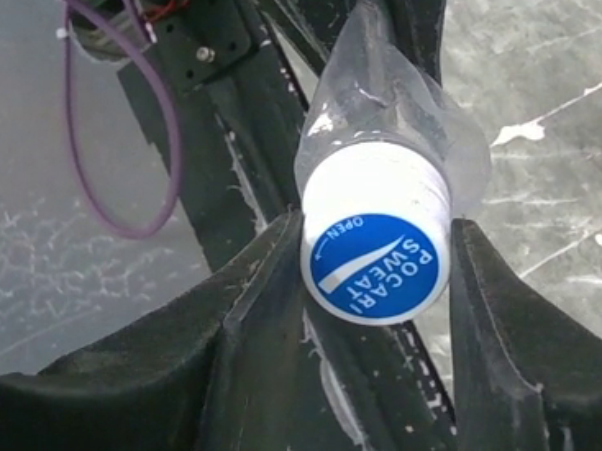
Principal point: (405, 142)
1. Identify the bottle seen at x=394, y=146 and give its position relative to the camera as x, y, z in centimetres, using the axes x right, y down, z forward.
(-0.2, 0.1, 14.8)
